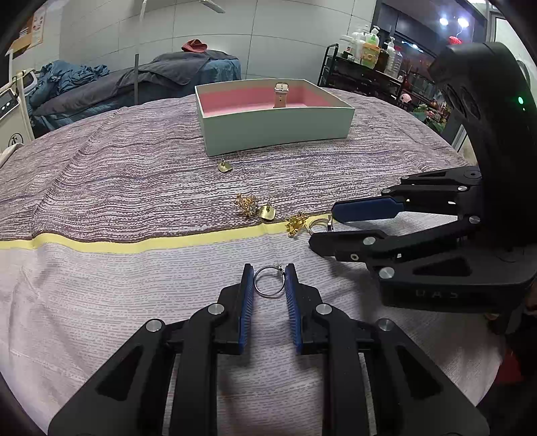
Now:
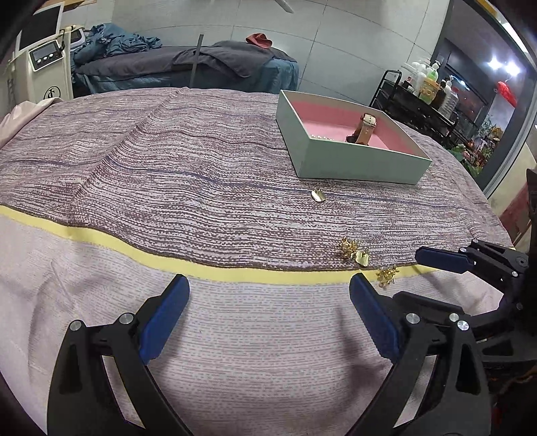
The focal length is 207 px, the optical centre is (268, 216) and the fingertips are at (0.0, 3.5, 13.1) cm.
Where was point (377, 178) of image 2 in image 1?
[295, 140]
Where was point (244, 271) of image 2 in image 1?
[148, 242]
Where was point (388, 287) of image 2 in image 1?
[300, 237]
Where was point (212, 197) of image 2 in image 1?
[132, 190]
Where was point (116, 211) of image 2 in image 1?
[62, 218]
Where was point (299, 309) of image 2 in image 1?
[194, 267]
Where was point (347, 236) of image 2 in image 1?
[251, 195]
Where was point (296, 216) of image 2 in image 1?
[200, 188]
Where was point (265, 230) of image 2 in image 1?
[169, 206]
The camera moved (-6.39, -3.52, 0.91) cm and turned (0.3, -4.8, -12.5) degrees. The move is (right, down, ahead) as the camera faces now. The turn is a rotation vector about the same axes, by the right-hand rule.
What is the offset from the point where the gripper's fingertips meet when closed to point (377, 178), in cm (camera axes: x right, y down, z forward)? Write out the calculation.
In image 1: (295, 140)
Lens distortion: too large to triangulate
Depth: about 22.8 cm
Right of the camera: about 13.5 cm
Down from the camera: about -4.7 cm
From the fingertips = (right, down, depth) - fingertips = (13.5, -4.7, 22.8) - (0.0, 3.5, 13.1) = (13.5, -8.2, 9.7) cm
Between the fingers? no
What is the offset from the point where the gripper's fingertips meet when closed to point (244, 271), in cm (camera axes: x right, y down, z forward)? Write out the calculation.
In image 1: (148, 242)
Lens distortion: too large to triangulate
Depth: about 13.3 cm
Right of the camera: about -1.6 cm
Down from the camera: about 3.7 cm
From the fingertips = (right, down, depth) - fingertips = (-1.6, 3.7, 13.3) - (0.0, 3.5, 13.1) = (-1.6, 0.2, 0.2) cm
Between the fingers? yes
